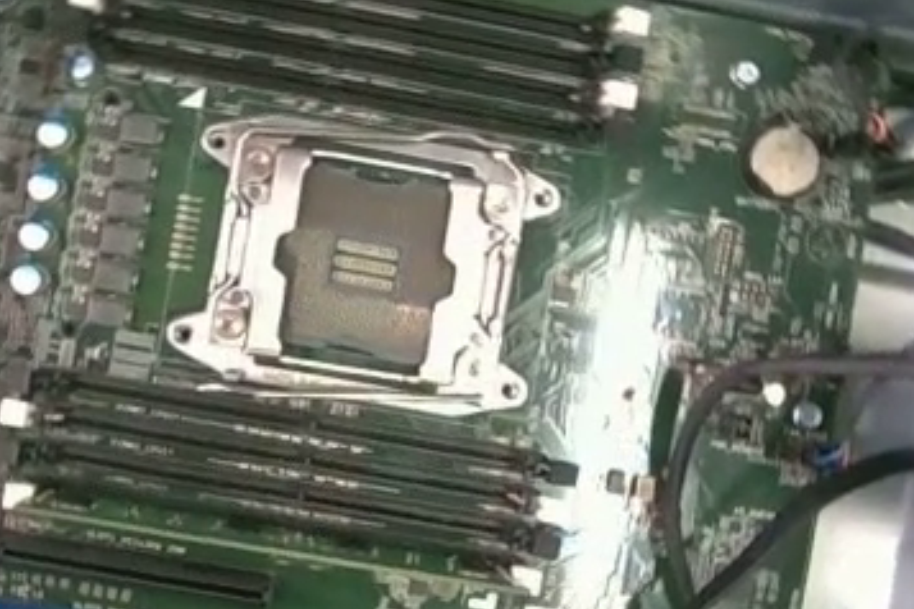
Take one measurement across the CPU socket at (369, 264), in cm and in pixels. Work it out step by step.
Physical span ~ 8.4 cm
Edges: (218, 239), (511, 289)
Span in pixels = sqrt((511 - 218)**2 + (289 - 239)**2) = 297 px
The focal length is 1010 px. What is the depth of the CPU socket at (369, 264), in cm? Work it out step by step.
Distance from the camera = focal length * physical span / span in pixels = 1010 * 8.4 / 297 = 28.6 cm
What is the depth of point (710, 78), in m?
0.294
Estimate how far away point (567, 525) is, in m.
0.289
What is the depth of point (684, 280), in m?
0.292
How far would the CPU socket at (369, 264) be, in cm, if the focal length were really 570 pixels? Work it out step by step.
Distance from the camera = focal length * physical span / span in pixels = 570 * 8.4 / 297 = 16.1 cm
